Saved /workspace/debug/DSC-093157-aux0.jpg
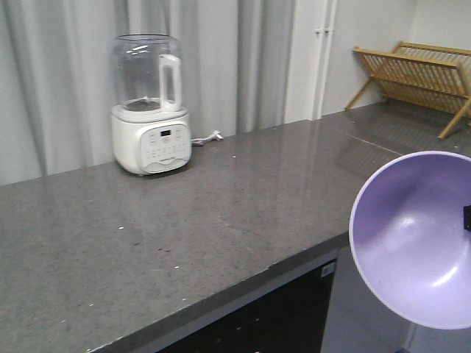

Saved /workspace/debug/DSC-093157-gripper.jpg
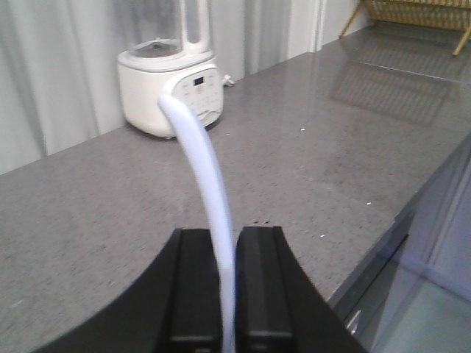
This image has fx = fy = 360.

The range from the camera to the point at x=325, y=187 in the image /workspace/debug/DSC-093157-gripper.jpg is 0.66 meters.
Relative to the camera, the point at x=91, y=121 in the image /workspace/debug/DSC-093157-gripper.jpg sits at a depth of 0.85 meters.
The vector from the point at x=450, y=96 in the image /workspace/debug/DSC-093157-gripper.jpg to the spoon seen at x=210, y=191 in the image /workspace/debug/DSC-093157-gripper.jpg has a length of 1.09 meters.
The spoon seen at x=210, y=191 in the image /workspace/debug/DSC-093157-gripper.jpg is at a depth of 0.10 meters.
